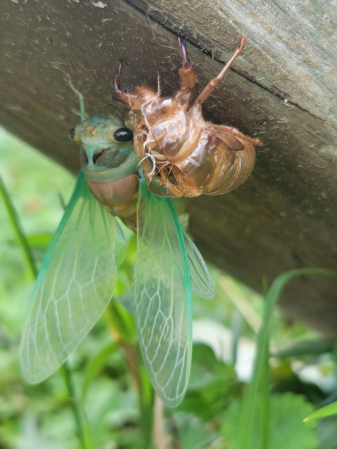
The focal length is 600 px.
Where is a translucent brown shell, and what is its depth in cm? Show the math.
Location: (186, 138)
Edge pixels: (121, 61), (229, 191)
Size in pixels = √((229 − 121)² + (191 − 61)²) = 169 px
True size ≈ 3.0 cm
Distance = focal length × true size ÷ size in pixels = 600 × 3.0 ÷ 169 = 10.7 cm
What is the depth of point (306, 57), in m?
0.10
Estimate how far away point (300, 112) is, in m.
0.10
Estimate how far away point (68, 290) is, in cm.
13.4
